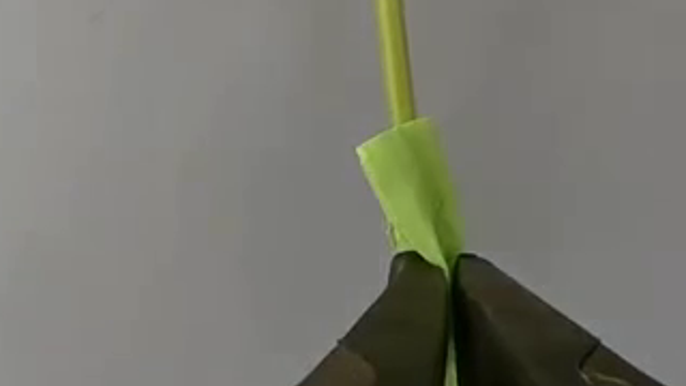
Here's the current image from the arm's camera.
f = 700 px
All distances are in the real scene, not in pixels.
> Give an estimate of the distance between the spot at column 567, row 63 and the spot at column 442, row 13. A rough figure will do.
The actual distance between the spot at column 567, row 63 and the spot at column 442, row 13 is close to 4 cm.
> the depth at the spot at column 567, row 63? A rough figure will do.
In this image, the depth of the spot at column 567, row 63 is roughly 22 cm.
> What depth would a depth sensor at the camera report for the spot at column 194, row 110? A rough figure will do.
The spot at column 194, row 110 sits 23 cm from the camera.
